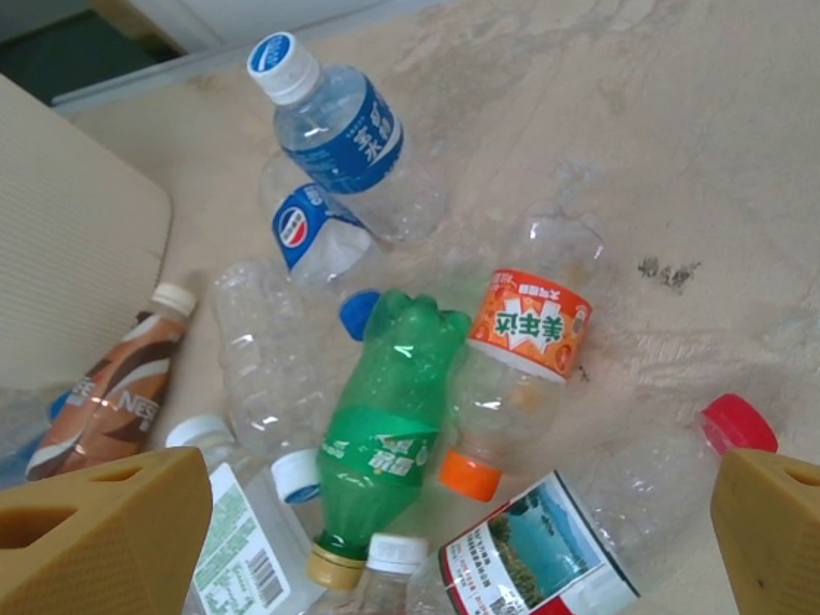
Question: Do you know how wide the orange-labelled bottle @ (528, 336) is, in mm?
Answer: 54 millimeters

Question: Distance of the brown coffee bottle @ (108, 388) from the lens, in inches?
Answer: Roughly 16.3 inches from the viewpoint.

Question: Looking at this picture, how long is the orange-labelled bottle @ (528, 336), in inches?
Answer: Roughly 6.1 inches at its longest.

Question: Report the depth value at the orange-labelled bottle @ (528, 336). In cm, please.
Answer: It's 28.6 centimeters away.

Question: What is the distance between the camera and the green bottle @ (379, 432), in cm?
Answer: Depth: 30.1 centimeters.

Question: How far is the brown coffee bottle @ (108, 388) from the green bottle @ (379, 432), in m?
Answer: That's roughly 0.240 meters.

